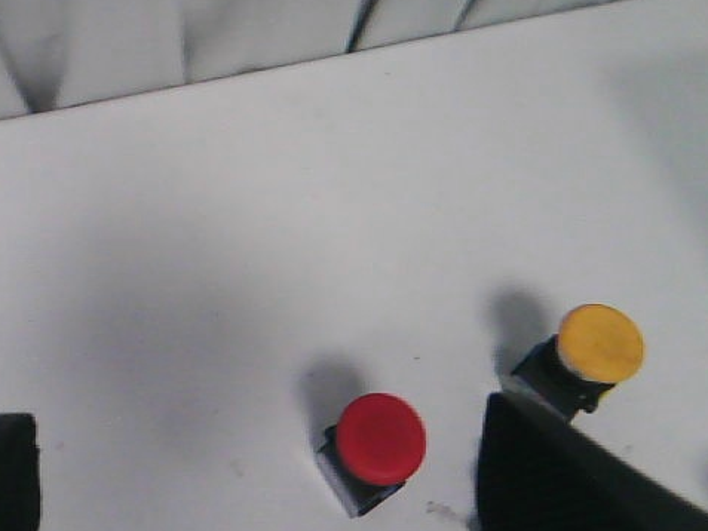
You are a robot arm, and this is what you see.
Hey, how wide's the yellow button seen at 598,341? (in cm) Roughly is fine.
Maybe 4 cm.
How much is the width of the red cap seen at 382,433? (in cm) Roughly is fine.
I'd put it at 4 cm.
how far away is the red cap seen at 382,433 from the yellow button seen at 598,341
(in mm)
Around 116 mm.
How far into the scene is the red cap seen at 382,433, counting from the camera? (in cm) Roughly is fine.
That's 29 cm.
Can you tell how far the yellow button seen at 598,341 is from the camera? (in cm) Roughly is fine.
That's 33 cm.
